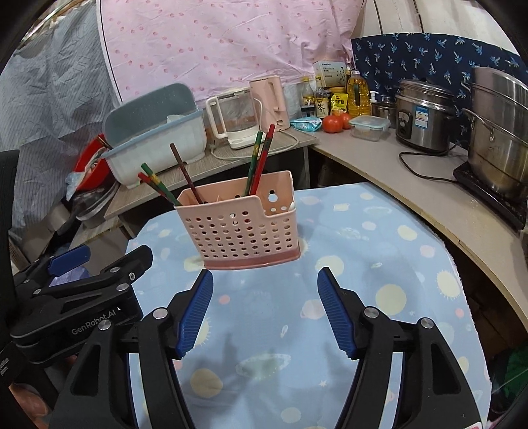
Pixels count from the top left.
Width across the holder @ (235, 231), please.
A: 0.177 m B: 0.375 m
A
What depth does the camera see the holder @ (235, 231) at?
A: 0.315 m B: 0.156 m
A
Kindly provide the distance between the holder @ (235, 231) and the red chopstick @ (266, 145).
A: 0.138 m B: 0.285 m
A
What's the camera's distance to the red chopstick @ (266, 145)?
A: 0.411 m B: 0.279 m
B
